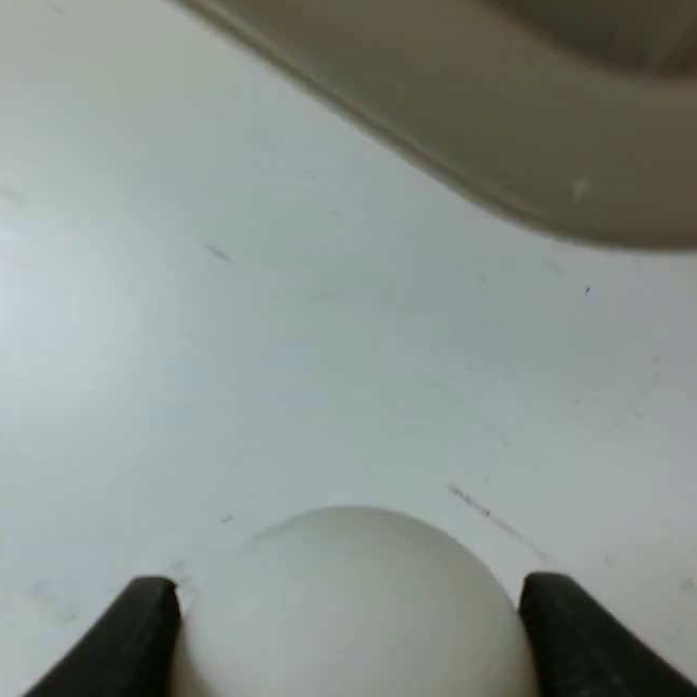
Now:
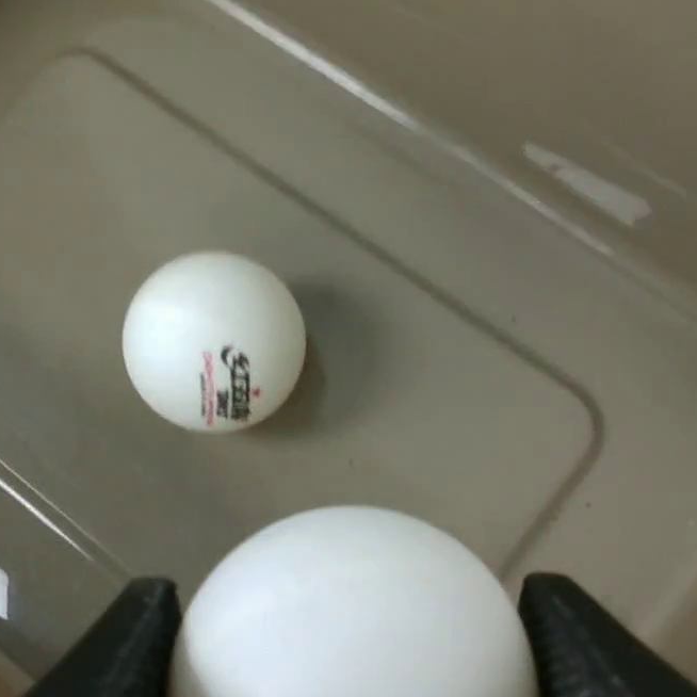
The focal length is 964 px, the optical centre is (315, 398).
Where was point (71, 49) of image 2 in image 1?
out of view
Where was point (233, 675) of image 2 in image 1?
moved
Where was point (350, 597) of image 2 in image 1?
moved
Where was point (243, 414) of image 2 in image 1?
out of view
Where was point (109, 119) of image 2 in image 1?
out of view
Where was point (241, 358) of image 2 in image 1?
out of view
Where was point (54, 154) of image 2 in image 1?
out of view
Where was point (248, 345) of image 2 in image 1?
out of view
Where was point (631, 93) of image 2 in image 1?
out of view
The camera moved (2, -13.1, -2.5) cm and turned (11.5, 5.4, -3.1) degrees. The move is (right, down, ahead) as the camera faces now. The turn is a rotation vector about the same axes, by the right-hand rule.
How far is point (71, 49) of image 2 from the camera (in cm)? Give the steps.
Same point in image 1: out of view, so can't triangulate
Depth by eye ≈ 25.4 cm
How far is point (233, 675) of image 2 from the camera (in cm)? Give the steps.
Same point in image 1: it moved, so can't triangulate
Depth by eye ≈ 8.7 cm
